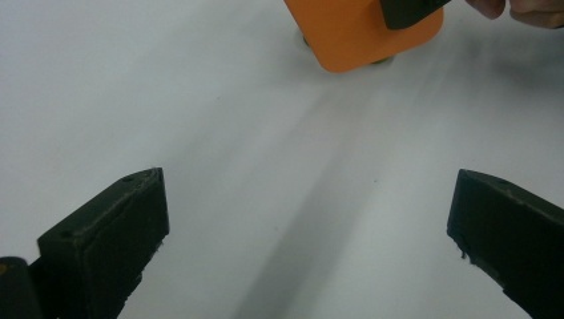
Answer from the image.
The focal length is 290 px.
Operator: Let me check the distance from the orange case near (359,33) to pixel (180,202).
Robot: 5.7 inches
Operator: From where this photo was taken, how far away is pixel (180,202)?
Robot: 7.0 inches
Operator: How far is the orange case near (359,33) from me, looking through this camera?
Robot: 6.4 inches
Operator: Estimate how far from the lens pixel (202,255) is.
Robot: 6.5 inches
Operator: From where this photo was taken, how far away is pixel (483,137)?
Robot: 8.2 inches
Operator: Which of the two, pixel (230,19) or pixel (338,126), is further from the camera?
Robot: pixel (230,19)
